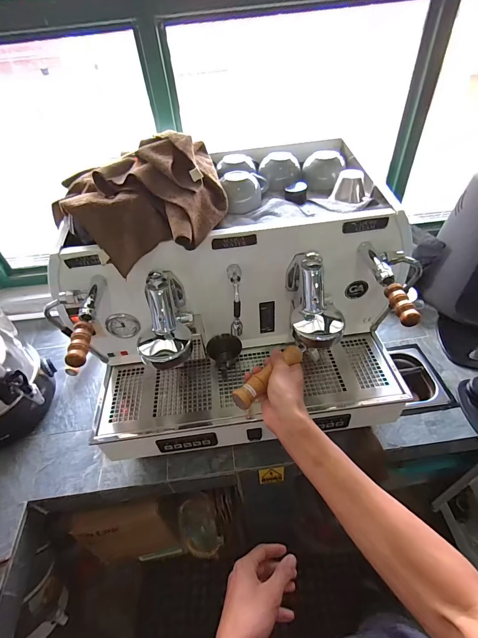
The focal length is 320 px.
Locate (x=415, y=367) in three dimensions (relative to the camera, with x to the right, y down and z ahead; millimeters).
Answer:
(468, 128, 856)

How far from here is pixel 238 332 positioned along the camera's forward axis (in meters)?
0.62

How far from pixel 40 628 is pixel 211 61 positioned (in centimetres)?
174.2

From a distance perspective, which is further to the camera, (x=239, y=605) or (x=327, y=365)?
(x=327, y=365)

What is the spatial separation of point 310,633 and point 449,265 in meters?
1.33

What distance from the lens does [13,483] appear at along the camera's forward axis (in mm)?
703

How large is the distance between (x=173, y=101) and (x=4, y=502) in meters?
0.97

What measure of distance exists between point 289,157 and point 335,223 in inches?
8.52

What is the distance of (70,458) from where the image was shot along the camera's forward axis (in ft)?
2.44

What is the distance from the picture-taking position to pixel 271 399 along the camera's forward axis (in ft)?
1.54

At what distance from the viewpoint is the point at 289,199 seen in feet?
2.17

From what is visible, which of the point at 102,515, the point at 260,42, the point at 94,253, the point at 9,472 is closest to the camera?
the point at 94,253

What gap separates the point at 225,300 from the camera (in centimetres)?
66.8

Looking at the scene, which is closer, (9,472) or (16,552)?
(16,552)

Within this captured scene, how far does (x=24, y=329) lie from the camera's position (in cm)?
103.0

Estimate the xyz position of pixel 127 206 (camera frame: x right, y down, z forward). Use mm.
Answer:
(-185, -186, 536)

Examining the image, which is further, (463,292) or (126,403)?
(463,292)

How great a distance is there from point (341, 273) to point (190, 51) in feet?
3.06

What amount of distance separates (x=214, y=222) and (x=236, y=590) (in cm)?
53.3

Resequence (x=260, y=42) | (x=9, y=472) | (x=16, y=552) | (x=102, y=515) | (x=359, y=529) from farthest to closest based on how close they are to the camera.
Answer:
(x=260, y=42), (x=102, y=515), (x=9, y=472), (x=16, y=552), (x=359, y=529)

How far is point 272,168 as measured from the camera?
68.4 cm

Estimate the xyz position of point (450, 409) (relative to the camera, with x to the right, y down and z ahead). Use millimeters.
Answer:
(499, 213, 762)

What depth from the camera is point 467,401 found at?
2.499ft
